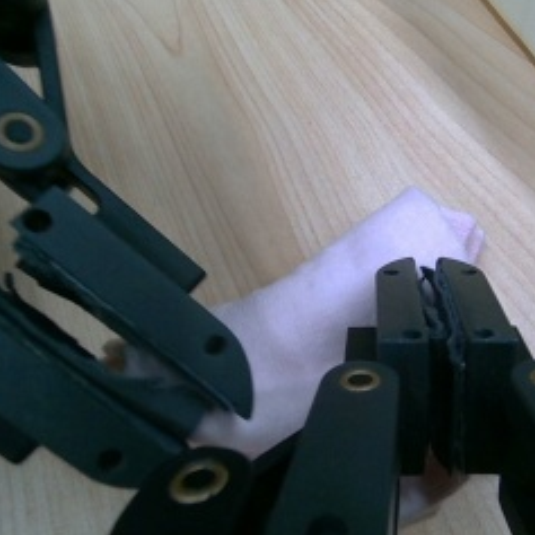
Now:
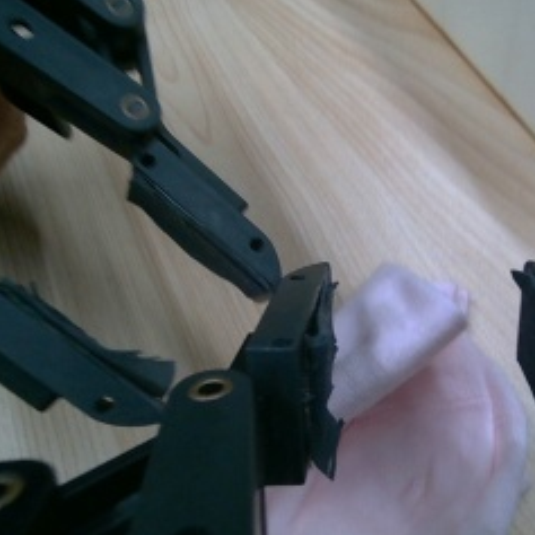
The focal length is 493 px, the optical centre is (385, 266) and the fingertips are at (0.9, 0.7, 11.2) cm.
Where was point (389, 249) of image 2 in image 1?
[380, 191]
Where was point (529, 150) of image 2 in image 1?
out of view
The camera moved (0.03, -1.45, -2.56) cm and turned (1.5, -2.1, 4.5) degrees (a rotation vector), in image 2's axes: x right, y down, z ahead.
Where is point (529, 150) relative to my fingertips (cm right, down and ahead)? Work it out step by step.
Match in image 1: out of view, so can't triangulate
Depth ≈ 20.8 cm
Right of the camera = (x - centre x) × depth / focal length = (529 - 385) × 20.8 / 493 = 6.1 cm
Down from the camera = (y - centre y) × depth / focal length = (150 - 266) × 20.8 / 493 = -4.9 cm
From the fingertips = (right, down, depth) - fingertips = (6.1, -4.9, 20.8) - (0.9, 0.7, 11.2) = (5.2, -5.6, 9.6) cm
Is that point where the fingertips would close? no
